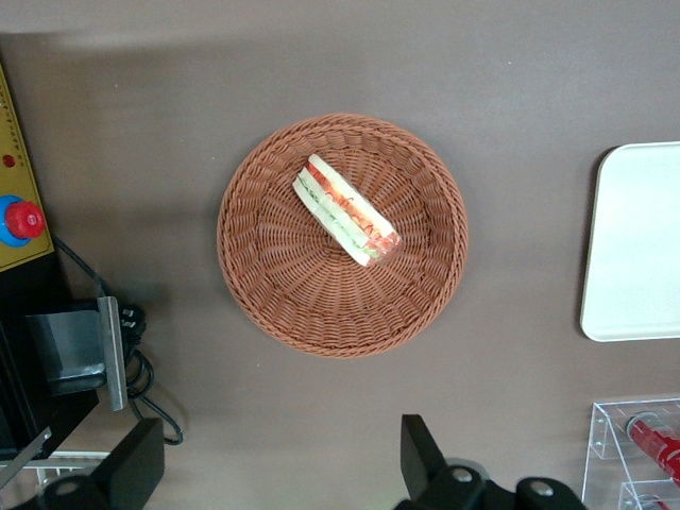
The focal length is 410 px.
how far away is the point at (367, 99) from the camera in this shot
49.0 cm
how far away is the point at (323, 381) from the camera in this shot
59.5 cm
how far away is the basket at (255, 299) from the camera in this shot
51.6 cm
